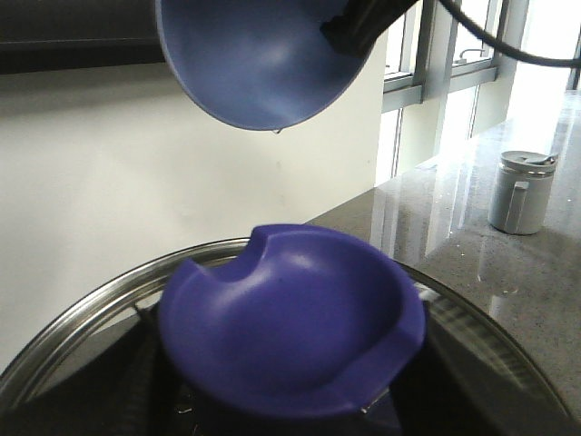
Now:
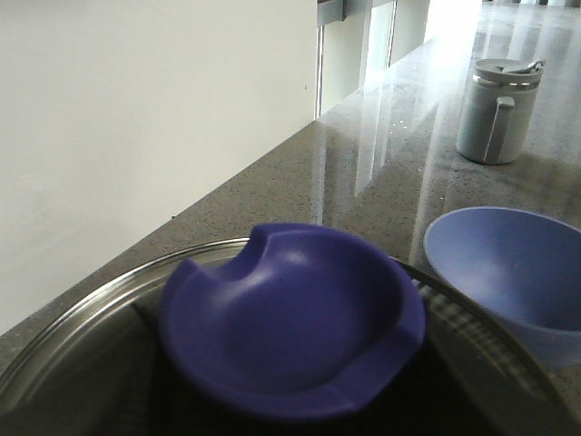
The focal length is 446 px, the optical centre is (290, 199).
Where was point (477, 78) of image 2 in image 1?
[502, 166]
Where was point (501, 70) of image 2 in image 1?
[523, 160]
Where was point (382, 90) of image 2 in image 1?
[439, 167]
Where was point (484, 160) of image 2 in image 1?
[505, 229]
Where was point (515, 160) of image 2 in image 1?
[535, 232]
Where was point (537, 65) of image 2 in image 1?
[552, 159]
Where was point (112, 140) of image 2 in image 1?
[230, 189]
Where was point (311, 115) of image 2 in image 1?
[373, 183]
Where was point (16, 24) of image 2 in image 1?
[192, 123]
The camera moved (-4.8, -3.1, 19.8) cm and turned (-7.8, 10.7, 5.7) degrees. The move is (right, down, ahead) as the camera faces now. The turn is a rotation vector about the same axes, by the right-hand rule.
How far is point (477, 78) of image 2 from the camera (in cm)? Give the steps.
Same point in image 1: (502, 166)
Lens distortion: small
Corrected for the turn = (502, 166) rotated by (7.8, -10.7, -5.7) degrees = (404, 92)
Parallax in x = 404 - 477 = -73 px
Pixels from centre = 404 - 290 = 114 px
Depth = (focal length · move right - pixels from centre · move ahead) / parallax = (446 · (-4.8) - 114 · 19.8) / (-73) = (-2140.8 - 2257.2) / (-73) = -4398 / (-73) = 60.2 cm
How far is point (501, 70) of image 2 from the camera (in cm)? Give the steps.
Same point in image 1: (523, 160)
Lens distortion: small
Corrected for the turn = (523, 160) rotated by (7.8, -10.7, -5.7) degrees = (422, 85)
Parallax in x = 422 - 501 = -79 px
Pixels from centre = 422 - 290 = 132 px
Depth = (focal length · move right - pixels from centre · move ahead) / parallax = (446 · (-4.8) - 132 · 19.8) / (-79) = (-2140.8 - 2613.6) / (-79) = -4754.4 / (-79) = 60.2 cm
